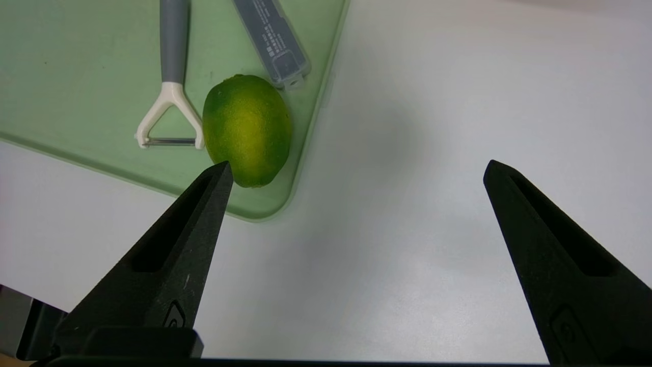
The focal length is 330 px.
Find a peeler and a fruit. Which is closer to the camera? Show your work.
Peeler: at (170, 56), depth ≈ 28.9 cm
Fruit: at (247, 126), depth ≈ 22.7 cm
Depths: 22.7 < 28.9
Closer: fruit
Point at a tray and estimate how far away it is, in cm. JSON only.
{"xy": [80, 68], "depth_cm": 32.4}
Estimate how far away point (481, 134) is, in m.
0.259
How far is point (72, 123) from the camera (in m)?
0.323
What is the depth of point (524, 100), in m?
0.254
